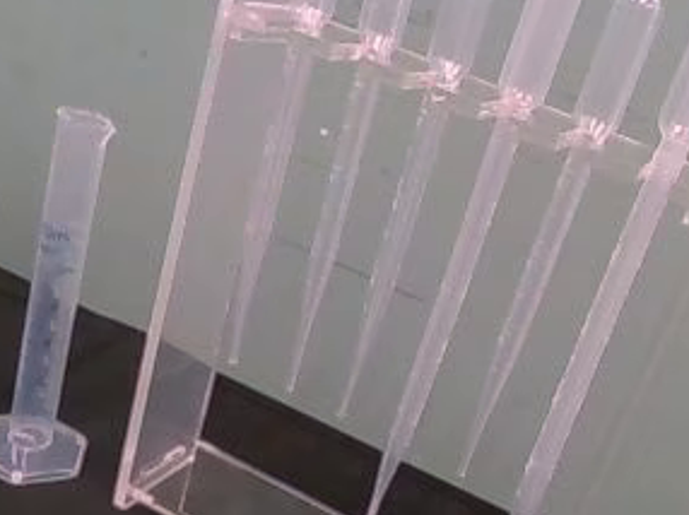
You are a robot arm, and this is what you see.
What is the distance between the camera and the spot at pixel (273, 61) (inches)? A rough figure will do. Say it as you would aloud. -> twelve inches
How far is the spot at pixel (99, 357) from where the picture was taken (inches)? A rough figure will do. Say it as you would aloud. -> seventeen inches
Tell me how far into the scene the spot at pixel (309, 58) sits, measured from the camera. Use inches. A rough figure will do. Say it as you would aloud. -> twelve inches
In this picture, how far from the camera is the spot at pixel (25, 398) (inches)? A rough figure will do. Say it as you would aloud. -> fourteen inches
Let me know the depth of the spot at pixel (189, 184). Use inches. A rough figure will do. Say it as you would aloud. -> twelve inches
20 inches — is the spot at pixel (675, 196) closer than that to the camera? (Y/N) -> Y
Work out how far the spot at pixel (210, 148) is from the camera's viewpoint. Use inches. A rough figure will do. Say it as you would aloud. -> twelve inches
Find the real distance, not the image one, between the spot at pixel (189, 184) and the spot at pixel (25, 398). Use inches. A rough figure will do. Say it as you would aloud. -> four inches
